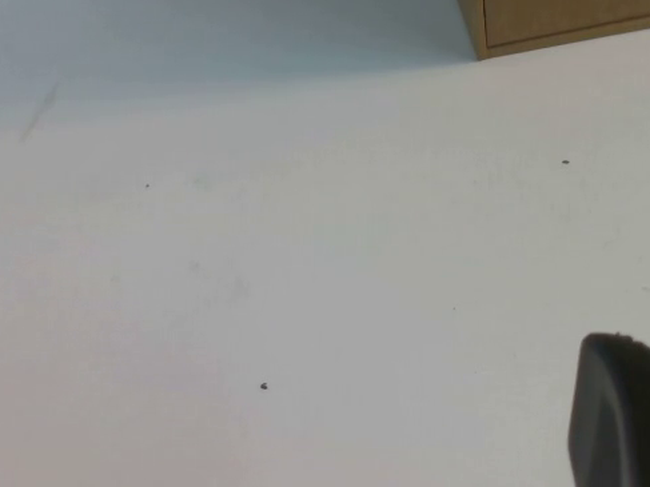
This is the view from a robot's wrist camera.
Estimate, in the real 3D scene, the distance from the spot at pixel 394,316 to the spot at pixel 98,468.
Around 12.0 cm.
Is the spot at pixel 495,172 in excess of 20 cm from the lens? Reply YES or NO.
YES.
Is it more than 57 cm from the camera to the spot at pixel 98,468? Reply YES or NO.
NO.
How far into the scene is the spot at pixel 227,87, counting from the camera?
Around 48.2 cm.
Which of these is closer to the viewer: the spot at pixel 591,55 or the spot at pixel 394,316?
The spot at pixel 394,316.
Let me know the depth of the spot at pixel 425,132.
Around 40.0 cm.
